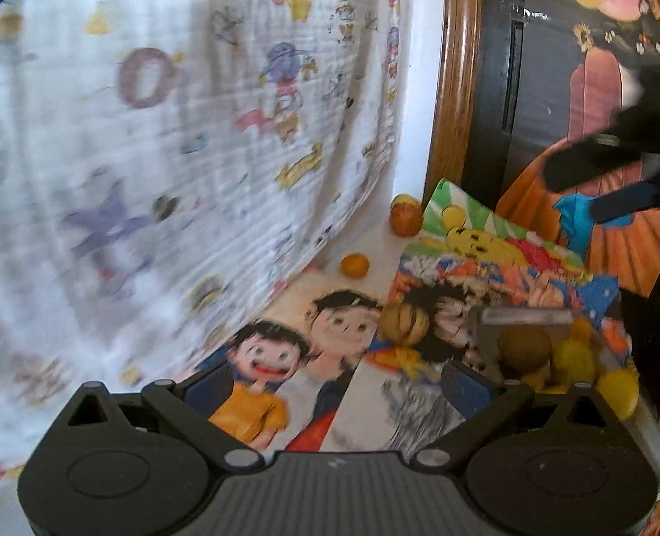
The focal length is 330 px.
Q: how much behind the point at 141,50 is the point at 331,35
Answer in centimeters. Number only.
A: 13.2
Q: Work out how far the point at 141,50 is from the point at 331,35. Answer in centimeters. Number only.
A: 19.7
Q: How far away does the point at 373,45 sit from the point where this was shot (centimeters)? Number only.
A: 37.1
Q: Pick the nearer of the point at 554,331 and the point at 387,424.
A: point at 387,424
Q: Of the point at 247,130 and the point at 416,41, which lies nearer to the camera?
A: point at 247,130
